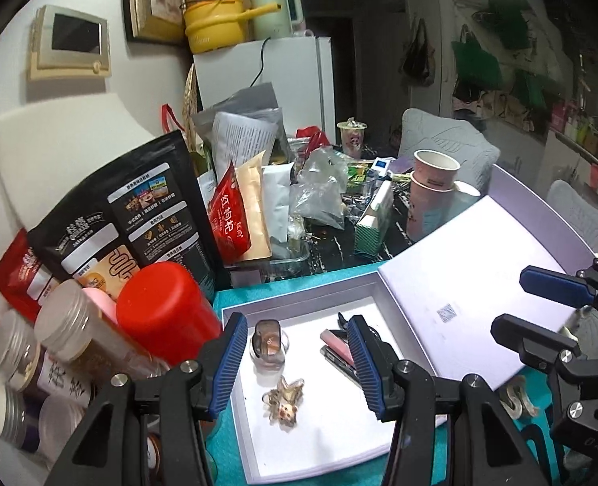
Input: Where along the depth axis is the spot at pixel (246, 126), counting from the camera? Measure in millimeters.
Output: Roughly 432 millimeters.
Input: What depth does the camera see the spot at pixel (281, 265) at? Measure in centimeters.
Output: Roughly 40.2 centimeters.
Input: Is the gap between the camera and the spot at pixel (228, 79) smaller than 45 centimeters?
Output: Nope.
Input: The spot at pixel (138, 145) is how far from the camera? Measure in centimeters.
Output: Roughly 39.0 centimeters.
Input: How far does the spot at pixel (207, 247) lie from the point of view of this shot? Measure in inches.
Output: Roughly 13.5 inches.
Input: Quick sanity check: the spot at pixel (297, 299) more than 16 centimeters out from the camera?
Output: Yep.
